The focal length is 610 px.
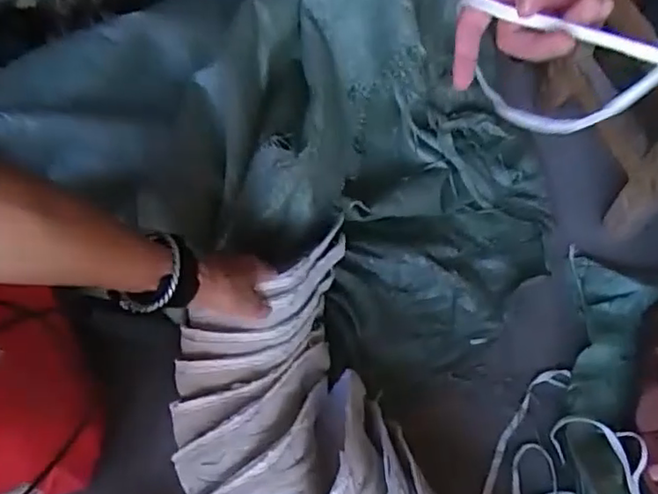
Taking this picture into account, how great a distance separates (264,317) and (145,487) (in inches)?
10.34

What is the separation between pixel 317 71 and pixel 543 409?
1.807ft

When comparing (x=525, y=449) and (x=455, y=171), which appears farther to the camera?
(x=455, y=171)

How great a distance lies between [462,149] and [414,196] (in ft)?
0.545

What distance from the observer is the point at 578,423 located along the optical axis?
70.2 cm

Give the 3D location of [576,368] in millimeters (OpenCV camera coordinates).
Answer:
(319, 156, 763)

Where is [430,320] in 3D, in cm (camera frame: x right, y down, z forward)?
(14.0, 10.1, 82.6)

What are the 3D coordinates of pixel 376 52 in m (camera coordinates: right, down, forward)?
(0.070, -0.274, 0.878)

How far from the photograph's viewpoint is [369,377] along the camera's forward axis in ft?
2.547

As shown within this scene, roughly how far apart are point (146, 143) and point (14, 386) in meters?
0.330

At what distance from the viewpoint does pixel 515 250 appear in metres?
0.888

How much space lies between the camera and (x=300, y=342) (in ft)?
2.224

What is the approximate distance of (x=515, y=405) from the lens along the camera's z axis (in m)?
0.756

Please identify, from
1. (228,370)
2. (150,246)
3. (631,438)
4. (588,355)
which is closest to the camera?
(150,246)

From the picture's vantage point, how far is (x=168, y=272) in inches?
19.33

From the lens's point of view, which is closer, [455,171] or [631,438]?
[631,438]

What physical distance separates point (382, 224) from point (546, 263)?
24.5 centimetres

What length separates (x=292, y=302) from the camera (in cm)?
66.2

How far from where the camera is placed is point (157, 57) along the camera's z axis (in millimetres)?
875

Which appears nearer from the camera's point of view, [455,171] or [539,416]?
[539,416]

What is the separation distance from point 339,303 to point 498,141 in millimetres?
380

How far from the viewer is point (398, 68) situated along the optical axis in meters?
0.805

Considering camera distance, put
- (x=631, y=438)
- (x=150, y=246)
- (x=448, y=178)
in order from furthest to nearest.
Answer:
(x=448, y=178), (x=631, y=438), (x=150, y=246)
